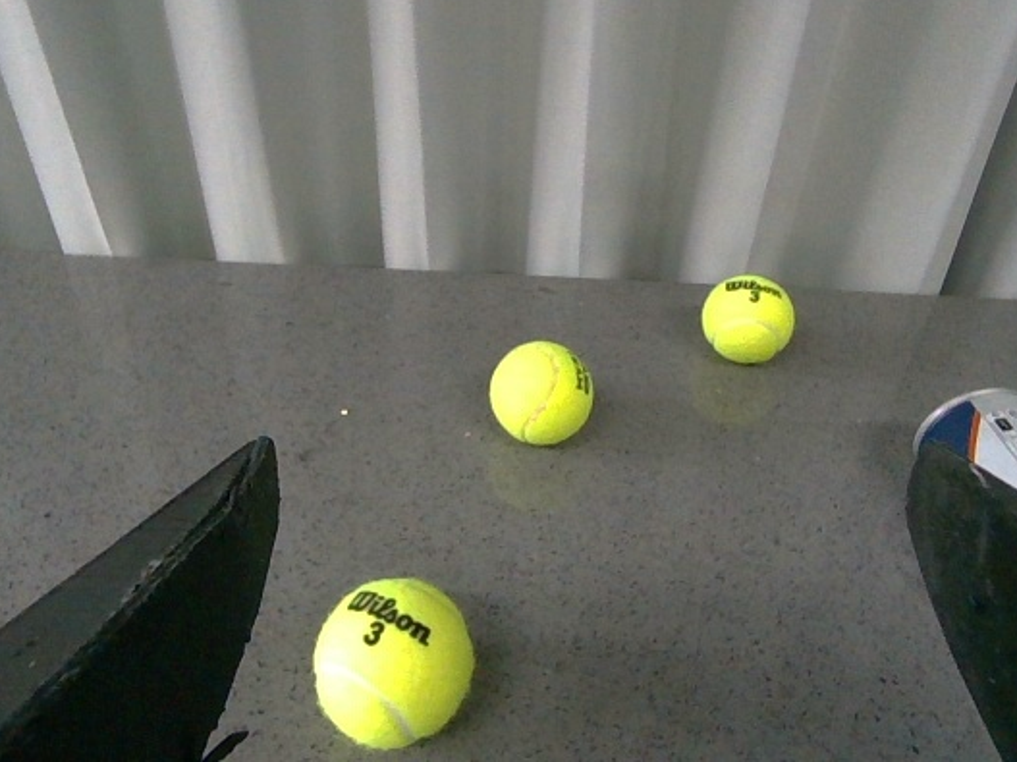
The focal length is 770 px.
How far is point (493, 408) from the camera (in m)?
0.499
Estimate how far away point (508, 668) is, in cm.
36.9
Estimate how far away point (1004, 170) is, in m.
0.663
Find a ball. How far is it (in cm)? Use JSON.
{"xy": [394, 651], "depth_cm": 30.8}
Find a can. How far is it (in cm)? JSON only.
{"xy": [994, 429], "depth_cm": 41.5}
